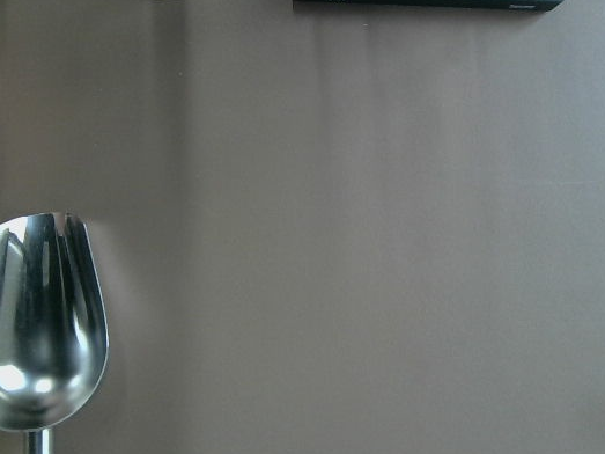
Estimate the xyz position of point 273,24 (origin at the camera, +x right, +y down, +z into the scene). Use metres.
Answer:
(-0.023, -0.159, 0.418)

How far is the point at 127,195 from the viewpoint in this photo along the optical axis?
406mm

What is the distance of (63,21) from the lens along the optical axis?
0.41 meters

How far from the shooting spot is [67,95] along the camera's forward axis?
408 millimetres

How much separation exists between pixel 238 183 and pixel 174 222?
0.06 meters

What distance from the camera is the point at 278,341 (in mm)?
404

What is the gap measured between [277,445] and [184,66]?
0.29 m

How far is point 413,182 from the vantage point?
1.362 ft

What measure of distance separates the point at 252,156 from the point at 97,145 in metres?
0.12

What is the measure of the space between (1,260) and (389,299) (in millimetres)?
279

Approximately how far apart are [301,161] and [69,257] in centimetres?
18.1

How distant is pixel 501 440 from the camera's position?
1.335 ft

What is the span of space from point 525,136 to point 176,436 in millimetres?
353

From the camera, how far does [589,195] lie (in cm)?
42.0

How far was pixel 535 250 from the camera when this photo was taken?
416mm

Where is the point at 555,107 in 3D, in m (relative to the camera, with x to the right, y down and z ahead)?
(0.204, -0.096, 0.423)

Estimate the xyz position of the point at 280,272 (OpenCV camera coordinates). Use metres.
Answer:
(-0.017, 0.035, 0.407)

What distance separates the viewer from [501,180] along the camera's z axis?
0.42 meters
